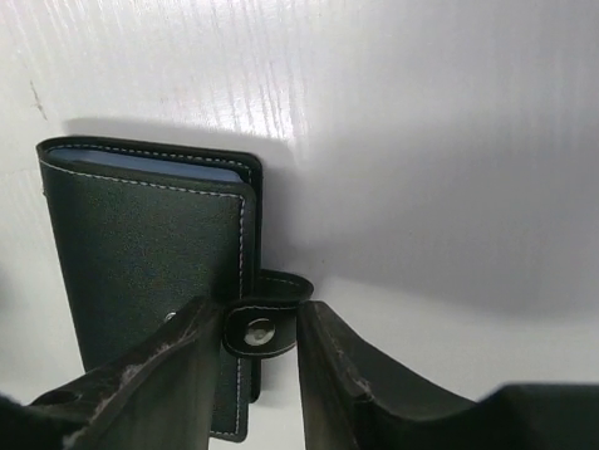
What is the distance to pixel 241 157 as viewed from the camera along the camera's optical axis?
0.497 feet

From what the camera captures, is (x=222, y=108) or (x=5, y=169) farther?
(x=5, y=169)

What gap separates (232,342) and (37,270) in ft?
0.34

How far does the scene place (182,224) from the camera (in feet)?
0.48

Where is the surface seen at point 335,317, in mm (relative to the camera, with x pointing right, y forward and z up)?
(9, 118, -22)

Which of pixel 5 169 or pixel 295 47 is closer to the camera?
pixel 295 47

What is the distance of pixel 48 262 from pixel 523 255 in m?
0.17

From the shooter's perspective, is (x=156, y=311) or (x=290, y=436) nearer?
(x=156, y=311)

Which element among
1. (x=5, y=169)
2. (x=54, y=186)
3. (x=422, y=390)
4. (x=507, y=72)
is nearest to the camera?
(x=422, y=390)

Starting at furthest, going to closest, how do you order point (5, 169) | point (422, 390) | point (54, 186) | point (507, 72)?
point (5, 169), point (54, 186), point (507, 72), point (422, 390)

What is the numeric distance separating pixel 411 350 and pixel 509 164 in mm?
73

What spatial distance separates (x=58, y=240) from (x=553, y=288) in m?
0.16

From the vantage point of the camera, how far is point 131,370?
0.271ft

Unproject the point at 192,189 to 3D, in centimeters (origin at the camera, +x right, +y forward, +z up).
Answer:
(-3.0, 14.1, 1.0)

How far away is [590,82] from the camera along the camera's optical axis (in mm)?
127

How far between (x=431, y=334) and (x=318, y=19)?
108mm

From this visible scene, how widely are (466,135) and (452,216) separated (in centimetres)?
2.5

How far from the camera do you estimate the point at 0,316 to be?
21.3cm

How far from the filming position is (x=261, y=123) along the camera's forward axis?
0.15 m

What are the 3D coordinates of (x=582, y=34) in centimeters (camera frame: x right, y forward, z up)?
(6.8, 12.3, 4.6)

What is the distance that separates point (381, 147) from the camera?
0.474 feet

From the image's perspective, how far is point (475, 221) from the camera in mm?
149

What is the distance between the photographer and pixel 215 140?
154 mm
